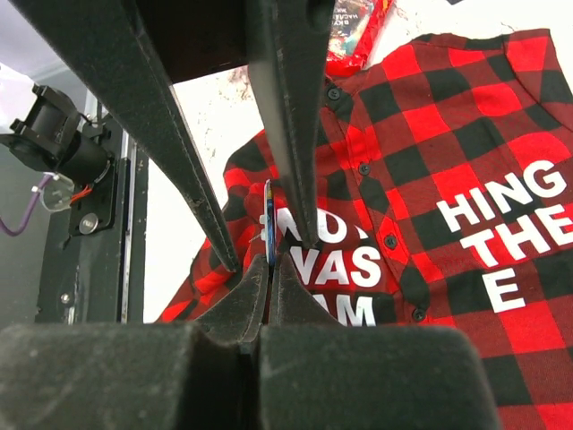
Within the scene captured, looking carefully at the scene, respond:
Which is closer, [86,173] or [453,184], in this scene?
[453,184]

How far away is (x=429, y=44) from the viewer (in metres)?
0.384

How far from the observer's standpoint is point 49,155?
16.26 inches

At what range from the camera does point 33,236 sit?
20.01 inches

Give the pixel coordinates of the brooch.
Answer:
(269, 224)

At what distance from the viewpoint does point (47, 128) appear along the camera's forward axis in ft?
1.304

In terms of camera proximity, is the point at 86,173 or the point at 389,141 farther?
the point at 86,173

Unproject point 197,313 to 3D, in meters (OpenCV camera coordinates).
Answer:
(-0.097, 0.103, 0.371)

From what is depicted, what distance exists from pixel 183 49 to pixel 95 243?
0.425 meters

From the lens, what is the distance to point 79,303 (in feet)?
1.454

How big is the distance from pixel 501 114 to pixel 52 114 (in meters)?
0.492

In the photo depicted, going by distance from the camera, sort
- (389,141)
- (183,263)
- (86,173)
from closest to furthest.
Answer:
(389,141) < (183,263) < (86,173)

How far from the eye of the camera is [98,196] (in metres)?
0.491

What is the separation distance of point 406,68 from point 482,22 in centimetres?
14.1

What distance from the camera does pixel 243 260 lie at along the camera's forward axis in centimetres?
30.2

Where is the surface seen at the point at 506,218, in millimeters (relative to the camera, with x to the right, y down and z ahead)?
(199, 1, 319)

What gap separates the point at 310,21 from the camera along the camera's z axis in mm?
87

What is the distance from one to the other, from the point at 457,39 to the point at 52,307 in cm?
59.0
